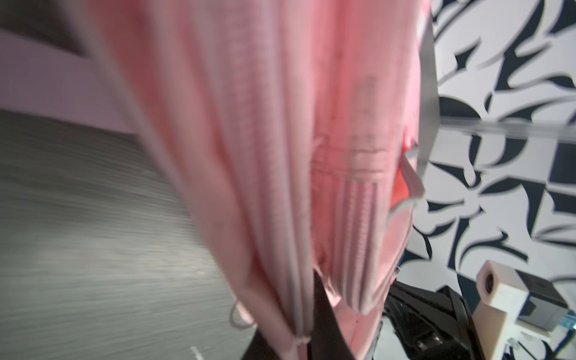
**The point at [520, 316] — depth?
Options: 9 cm | 18 cm**
18 cm

**Compare the point at [259, 307] with the point at [422, 329]: which one is closer to the camera?
Options: the point at [422, 329] | the point at [259, 307]**
the point at [259, 307]

**Can you estimate how far the point at [520, 316] is from the point at [123, 312]?
Options: 139 cm | 84 cm | 51 cm | 31 cm**
31 cm

